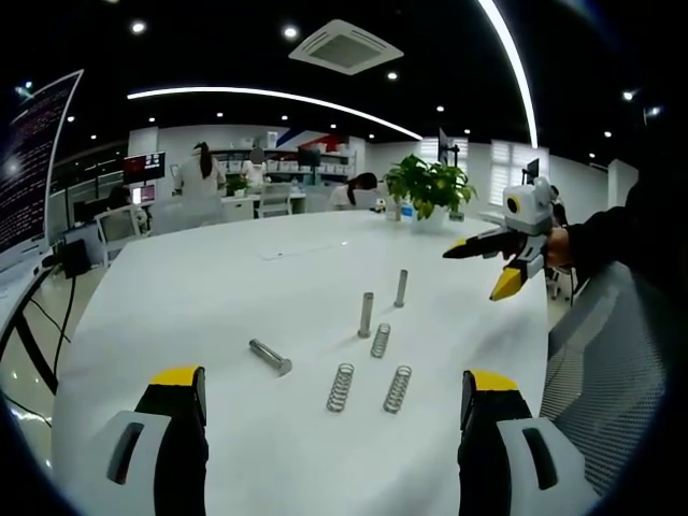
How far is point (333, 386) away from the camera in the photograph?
19.6 cm

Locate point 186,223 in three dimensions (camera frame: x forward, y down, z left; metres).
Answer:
(1.021, -0.239, 0.833)

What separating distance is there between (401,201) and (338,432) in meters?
1.002

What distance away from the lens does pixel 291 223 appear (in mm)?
997

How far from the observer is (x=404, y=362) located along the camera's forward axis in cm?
22.8

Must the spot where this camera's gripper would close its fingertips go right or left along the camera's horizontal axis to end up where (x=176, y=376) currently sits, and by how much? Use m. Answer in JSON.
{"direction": "left", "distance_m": 0.075}

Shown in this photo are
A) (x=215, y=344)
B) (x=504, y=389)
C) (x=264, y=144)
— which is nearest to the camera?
(x=504, y=389)

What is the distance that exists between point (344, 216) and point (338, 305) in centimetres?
93.4

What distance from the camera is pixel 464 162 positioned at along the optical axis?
4.770m

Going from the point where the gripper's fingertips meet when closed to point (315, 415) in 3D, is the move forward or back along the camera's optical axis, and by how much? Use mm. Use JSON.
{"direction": "forward", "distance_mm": 47}

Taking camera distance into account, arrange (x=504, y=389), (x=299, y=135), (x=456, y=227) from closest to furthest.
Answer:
1. (x=504, y=389)
2. (x=456, y=227)
3. (x=299, y=135)

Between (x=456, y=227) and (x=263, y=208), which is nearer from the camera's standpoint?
(x=456, y=227)

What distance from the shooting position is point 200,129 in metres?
4.050

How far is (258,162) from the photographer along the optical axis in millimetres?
4114

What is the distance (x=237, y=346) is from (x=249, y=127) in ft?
20.456

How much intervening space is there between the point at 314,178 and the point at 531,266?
442.5cm

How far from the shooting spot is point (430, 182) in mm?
806

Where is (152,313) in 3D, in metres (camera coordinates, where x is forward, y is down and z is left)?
(0.268, 0.075, 0.301)

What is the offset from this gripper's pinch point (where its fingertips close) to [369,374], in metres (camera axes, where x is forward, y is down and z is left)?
(0.097, 0.052, -0.027)

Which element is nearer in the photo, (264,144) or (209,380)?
(209,380)

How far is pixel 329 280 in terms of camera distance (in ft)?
1.415

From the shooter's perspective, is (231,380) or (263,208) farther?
(263,208)

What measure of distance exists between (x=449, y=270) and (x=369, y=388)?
409 millimetres

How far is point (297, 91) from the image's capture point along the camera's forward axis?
3.393m

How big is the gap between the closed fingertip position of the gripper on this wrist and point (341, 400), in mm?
89

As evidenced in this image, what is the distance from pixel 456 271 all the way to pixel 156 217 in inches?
51.26

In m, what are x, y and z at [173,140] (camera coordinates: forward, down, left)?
(3.740, -3.052, 3.993)
